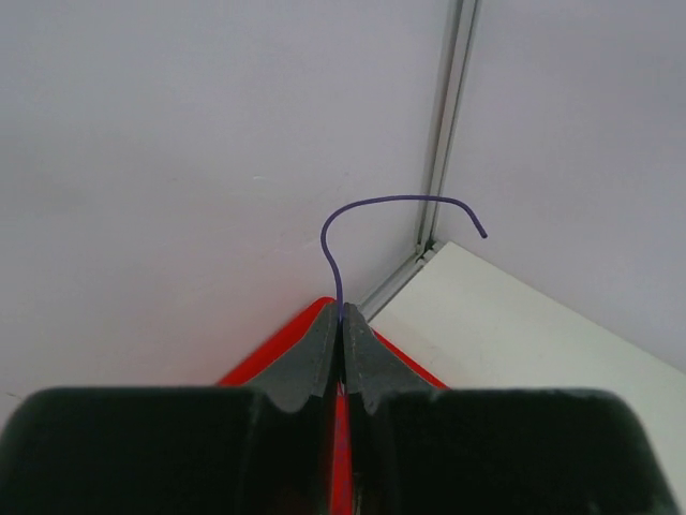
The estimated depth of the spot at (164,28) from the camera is 28.1 centimeters.
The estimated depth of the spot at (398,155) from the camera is 62.3 centimeters.
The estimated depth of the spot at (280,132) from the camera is 42.1 centimeters.
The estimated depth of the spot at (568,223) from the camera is 61.4 centimeters.
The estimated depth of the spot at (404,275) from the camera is 79.4 centimeters.
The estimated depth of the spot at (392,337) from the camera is 68.0 centimeters.
